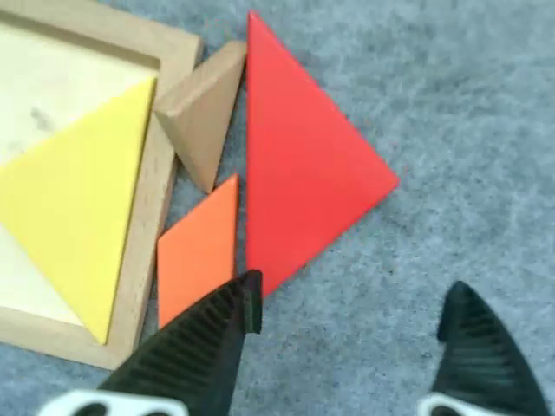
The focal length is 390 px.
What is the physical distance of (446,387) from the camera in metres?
0.08

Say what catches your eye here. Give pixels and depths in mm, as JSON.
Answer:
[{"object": "large red triangle", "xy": [299, 182], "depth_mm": 122}, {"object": "wooden triangle", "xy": [204, 107], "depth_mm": 111}]

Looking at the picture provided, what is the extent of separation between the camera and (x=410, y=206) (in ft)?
0.43

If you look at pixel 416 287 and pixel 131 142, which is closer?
pixel 131 142

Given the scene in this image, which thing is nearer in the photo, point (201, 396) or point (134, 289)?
point (201, 396)

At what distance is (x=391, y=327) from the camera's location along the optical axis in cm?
14.6

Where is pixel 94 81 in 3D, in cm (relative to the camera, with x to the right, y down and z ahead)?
(-5.8, -3.8, 11.8)

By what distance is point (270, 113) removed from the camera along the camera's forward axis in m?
0.12

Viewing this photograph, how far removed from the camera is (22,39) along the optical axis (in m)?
0.12

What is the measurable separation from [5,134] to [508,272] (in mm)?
173

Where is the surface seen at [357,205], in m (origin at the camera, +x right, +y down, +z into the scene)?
(0.022, -0.001, 0.125)

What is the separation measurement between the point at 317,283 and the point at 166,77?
0.08 m

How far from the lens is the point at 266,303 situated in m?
0.14

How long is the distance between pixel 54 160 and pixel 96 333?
0.06 m

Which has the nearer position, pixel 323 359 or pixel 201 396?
pixel 201 396

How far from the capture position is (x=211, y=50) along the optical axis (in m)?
0.12

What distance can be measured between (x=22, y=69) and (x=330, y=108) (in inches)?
3.70

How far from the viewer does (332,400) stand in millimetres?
155
